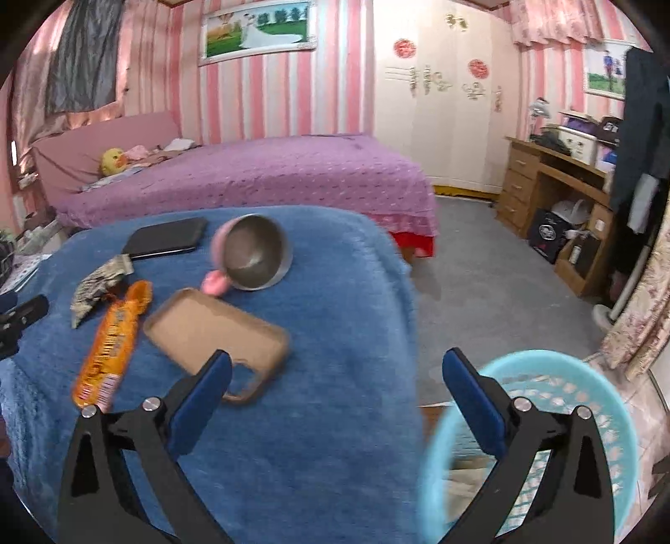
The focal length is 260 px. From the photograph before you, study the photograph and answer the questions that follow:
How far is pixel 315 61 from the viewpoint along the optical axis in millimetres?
2017

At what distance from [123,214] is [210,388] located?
4.221ft

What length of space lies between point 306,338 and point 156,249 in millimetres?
285

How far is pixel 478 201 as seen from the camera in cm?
223.9

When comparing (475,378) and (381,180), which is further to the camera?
(381,180)

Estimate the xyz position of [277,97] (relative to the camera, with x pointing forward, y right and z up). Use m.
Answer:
(2.238, -0.621, 1.891)

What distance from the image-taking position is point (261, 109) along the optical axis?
7.549 feet

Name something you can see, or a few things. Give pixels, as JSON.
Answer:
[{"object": "orange wrapper", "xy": [111, 343]}, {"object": "wooden desk", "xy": [557, 188]}, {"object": "light blue mesh basket", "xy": [586, 377]}, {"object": "silver wrapper", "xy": [99, 285]}]

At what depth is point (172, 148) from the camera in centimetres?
207.1

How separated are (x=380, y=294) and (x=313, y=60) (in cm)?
287.0

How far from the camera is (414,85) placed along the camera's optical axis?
1715mm

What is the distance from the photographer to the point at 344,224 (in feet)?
1.22

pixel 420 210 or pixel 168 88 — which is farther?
pixel 168 88

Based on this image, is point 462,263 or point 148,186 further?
point 462,263

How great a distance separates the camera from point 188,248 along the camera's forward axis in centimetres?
32.8

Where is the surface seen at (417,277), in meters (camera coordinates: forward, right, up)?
(1.154, 0.378, -0.014)

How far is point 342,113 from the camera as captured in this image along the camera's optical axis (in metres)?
2.38

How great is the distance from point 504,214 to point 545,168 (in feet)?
1.99
